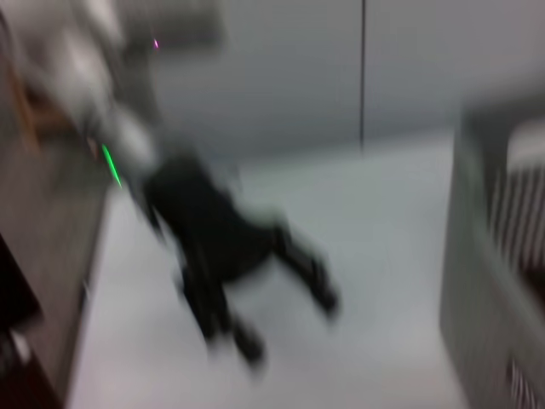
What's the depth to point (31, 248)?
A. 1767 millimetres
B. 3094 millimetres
A
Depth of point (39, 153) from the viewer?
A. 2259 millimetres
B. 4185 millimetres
A
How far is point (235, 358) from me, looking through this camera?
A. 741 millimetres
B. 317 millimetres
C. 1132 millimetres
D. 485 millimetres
D
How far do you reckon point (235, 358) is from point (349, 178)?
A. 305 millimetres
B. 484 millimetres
A
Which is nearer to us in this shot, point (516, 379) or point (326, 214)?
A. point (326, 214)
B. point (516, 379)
B
